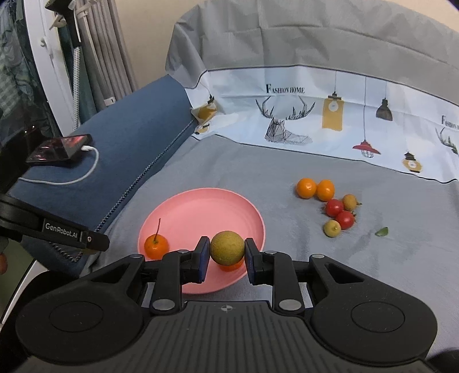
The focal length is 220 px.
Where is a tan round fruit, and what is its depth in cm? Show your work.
Position in the image: (227, 244)
Endpoints: (227, 230), (227, 265)
Size in pixels = 265 - 230 = 35 px
Real size ≈ 2.2 cm
Distance from the camera = focal length * real size / size in pixels = 220 * 2.2 / 35 = 13.8 cm
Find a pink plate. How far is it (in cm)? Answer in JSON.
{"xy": [193, 214], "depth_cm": 37.2}
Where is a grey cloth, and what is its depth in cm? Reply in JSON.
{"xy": [392, 263], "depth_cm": 24.8}
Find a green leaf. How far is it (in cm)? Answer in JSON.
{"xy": [383, 232], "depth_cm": 29.3}
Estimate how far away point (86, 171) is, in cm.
29.8
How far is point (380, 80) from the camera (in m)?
0.438
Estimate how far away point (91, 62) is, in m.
0.585
